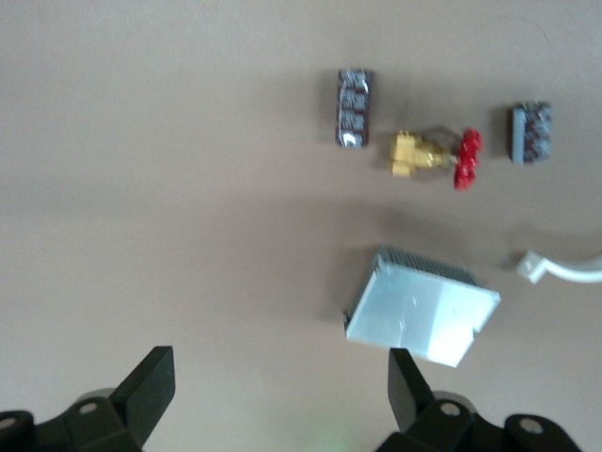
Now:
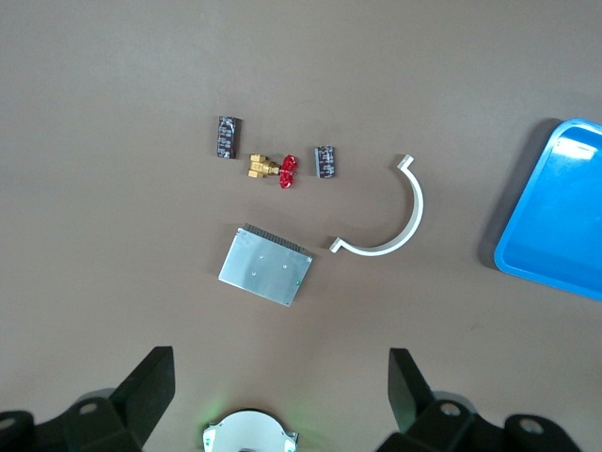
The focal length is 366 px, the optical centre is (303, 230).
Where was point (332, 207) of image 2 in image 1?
[527, 206]
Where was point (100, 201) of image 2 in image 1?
[148, 235]
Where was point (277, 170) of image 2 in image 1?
[447, 161]
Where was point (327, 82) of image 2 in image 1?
out of view
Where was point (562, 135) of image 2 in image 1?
out of view
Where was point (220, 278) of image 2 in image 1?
[349, 336]
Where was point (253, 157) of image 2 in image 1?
[402, 140]
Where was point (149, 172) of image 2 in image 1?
[218, 182]
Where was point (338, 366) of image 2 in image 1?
hidden
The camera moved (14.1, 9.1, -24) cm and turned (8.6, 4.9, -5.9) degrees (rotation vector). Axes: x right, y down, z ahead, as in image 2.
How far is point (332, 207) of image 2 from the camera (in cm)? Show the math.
Match in image 1: (527, 206)
Lens distortion: small
Corrected for the turn = (527, 206) rotated by (-8.6, -4.9, 5.9) degrees = (486, 282)
Parallax in x = 486 - 332 = 154 px
Pixels from centre = 486 - 303 = 183 px
Depth = (focal length * move right - pixels from centre * move ahead) / parallax = (366 * 14.1 - 183 * (-24)) / 154 = (5160.6 - (-4392)) / 154 = 9552.6 / 154 = 62.0 cm
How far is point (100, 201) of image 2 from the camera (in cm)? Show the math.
Match in image 1: (148, 235)
Lens distortion: small
Corrected for the turn = (148, 235) rotated by (-8.6, -4.9, 5.9) degrees = (105, 273)
Parallax in y = 273 - 201 = 72 px
Pixels from centre = 273 - 230 = 43 px
Depth = (focal length * move down - pixels from centre * move ahead) / parallax = (366 * 9.1 - 43 * (-24)) / 72 = (3330.6 - (-1032)) / 72 = 4362.6 / 72 = 60.6 cm
